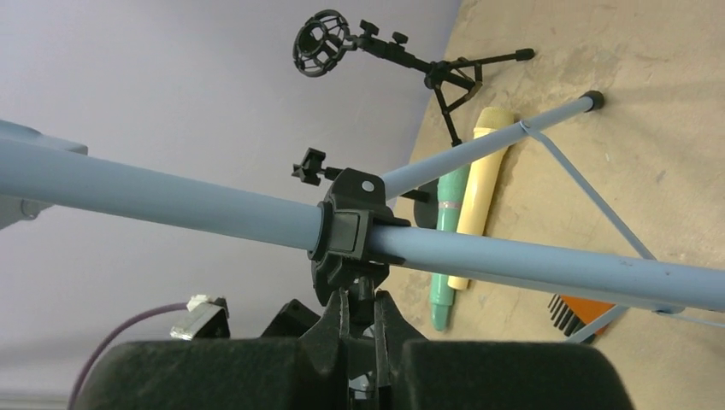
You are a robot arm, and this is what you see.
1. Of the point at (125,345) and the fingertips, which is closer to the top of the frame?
the fingertips
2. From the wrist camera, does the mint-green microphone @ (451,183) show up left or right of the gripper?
right
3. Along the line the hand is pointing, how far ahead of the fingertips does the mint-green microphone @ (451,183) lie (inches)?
12.5
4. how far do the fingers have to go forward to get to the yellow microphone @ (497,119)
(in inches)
12.6
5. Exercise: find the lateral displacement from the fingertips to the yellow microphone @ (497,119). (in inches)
6.3 right
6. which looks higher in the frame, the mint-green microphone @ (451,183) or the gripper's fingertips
the mint-green microphone @ (451,183)
